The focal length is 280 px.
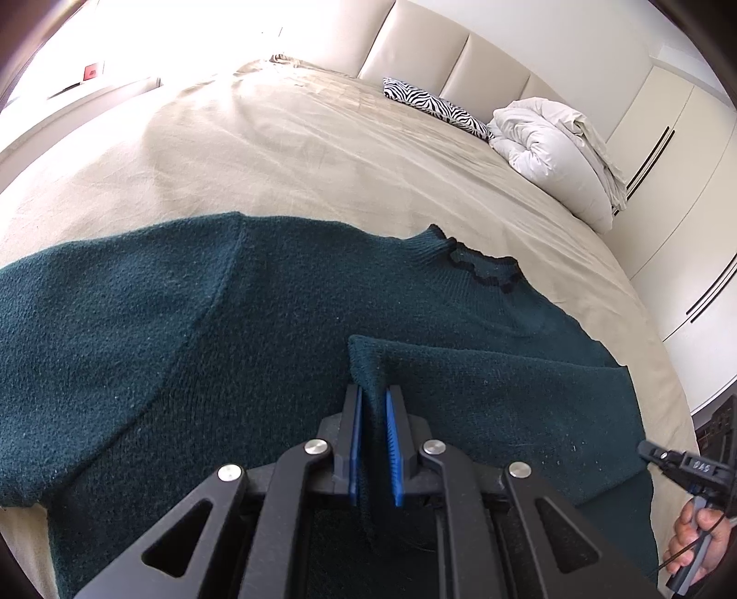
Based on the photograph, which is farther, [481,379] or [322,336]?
[481,379]

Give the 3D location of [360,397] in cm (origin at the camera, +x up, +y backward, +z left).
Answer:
(-3.2, -11.1, 0.3)

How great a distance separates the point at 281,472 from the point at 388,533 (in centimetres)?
6.8

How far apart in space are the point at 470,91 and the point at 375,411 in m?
1.74

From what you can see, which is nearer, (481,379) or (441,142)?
(481,379)

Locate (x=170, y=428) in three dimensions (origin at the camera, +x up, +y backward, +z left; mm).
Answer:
(-41, -80, 73)

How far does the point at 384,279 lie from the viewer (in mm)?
175

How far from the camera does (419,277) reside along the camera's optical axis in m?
0.19

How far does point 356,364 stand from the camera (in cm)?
13.1

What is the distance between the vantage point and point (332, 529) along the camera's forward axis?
0.286ft

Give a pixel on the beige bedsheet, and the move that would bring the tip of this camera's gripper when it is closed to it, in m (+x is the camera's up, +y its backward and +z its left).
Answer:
(300, 152), offset (0.204, -0.118, 0.070)

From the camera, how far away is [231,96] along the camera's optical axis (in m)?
0.33

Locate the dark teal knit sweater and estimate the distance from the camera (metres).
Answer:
(137, 349), 0.089 metres

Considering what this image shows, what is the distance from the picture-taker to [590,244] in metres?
0.67

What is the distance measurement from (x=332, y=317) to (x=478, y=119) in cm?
168.0

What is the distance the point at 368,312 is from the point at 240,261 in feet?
0.25

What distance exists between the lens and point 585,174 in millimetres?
763

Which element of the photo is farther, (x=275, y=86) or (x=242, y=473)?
(x=275, y=86)

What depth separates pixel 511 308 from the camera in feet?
0.73

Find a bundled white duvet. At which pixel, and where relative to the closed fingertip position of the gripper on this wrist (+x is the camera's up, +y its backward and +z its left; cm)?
[552, 147], offset (66.8, -60.8, -68.7)

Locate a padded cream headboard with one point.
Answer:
(414,46)
